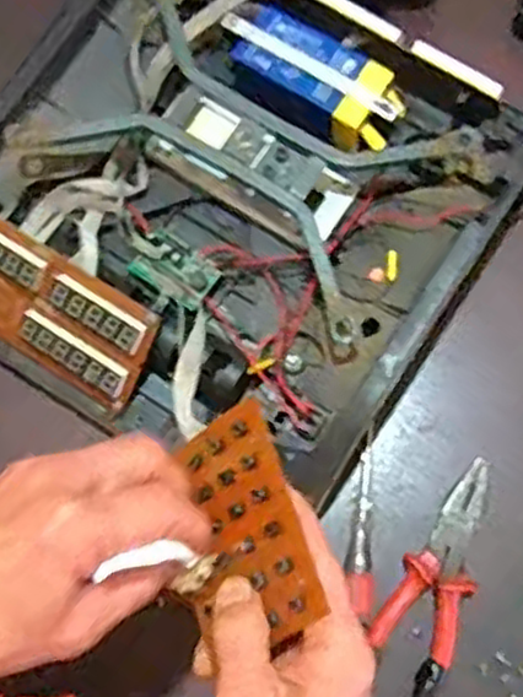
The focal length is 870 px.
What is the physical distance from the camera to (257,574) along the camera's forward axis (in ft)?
1.252

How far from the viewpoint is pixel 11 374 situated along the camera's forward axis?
60.9cm

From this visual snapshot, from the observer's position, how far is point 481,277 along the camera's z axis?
60.5cm

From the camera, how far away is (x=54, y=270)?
55.7cm

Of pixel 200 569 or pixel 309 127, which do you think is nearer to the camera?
pixel 200 569

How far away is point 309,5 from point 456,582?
0.404 meters

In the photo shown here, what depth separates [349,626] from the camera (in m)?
0.353

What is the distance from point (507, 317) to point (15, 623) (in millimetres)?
397

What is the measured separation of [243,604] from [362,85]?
0.360 metres

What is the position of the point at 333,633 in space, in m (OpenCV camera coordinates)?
(0.030, 0.118, 0.351)

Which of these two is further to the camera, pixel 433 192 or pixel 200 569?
pixel 433 192

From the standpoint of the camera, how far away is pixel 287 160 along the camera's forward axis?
57.5 cm

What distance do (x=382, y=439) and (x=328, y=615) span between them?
0.771 feet

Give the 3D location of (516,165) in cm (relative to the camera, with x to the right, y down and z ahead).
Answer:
(16.5, -11.9, 56.4)

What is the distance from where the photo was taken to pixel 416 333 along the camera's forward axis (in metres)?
0.538

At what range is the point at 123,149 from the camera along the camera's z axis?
0.609 metres

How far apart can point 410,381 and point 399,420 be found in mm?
29

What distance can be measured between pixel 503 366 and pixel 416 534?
13.3 centimetres

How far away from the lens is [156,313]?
1.782 ft

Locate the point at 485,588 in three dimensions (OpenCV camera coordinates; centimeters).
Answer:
(14.7, 15.7, 55.2)

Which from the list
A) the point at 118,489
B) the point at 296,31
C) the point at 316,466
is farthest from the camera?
the point at 296,31

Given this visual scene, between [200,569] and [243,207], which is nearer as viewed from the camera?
[200,569]

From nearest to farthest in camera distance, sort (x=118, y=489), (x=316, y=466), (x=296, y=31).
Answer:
(x=118, y=489) < (x=316, y=466) < (x=296, y=31)
